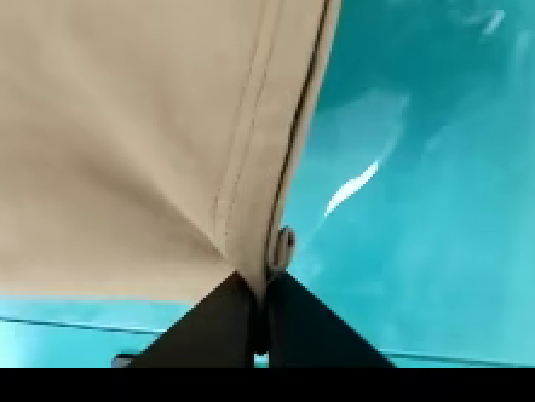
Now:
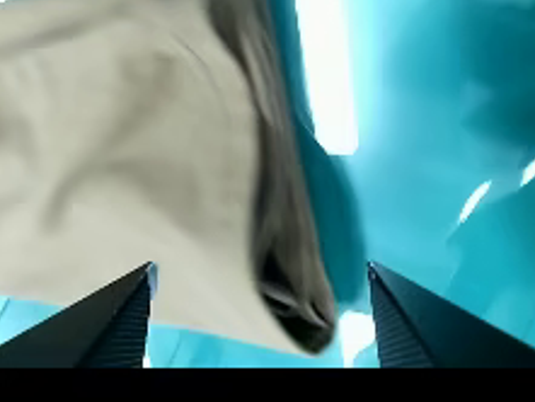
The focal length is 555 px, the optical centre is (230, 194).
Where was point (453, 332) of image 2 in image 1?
on the gripper
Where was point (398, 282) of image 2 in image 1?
on the gripper
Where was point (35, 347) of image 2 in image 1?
on the gripper
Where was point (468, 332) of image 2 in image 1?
on the gripper
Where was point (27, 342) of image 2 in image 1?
on the gripper
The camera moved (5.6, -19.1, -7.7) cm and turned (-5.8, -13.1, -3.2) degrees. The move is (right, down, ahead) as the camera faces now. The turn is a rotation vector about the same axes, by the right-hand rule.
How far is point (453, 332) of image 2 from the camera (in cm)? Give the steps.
Match in image 1: it moves with the camera, so can't triangulate
Depth ~ 12.2 cm
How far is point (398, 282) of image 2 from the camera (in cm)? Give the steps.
Match in image 1: it moves with the camera, so can't triangulate
Depth ~ 15.4 cm
